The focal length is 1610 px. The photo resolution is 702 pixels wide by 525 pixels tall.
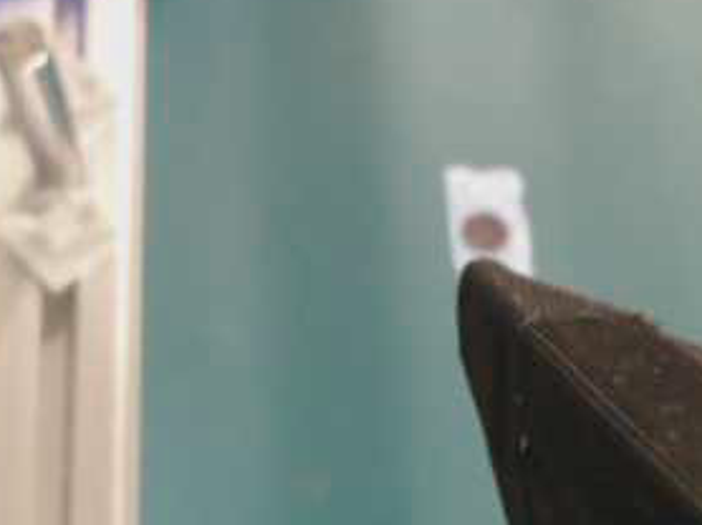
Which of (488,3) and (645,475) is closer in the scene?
(645,475)

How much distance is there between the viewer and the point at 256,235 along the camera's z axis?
15.71 inches

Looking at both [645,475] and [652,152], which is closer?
[645,475]

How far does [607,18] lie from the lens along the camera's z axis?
0.428m

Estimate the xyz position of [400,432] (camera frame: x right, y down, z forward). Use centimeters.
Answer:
(1.1, 4.0, 37.8)

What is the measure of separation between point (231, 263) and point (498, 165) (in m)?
0.072

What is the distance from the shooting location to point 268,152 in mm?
409

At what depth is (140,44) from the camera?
0.400m

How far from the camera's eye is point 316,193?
15.92 inches

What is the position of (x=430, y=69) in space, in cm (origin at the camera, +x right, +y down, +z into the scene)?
(2.1, -5.0, 42.1)

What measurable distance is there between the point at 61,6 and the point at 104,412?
0.111 metres

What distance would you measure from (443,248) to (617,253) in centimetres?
4.3

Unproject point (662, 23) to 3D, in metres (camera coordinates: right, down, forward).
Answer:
(0.082, -0.063, 0.428)

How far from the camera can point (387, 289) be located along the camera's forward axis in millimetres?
393

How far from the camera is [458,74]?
420 millimetres

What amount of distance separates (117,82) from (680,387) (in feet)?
0.909

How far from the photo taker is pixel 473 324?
0.162 meters

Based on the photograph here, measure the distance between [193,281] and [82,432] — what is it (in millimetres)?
59

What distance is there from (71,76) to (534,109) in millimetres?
119

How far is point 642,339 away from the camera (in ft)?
0.435
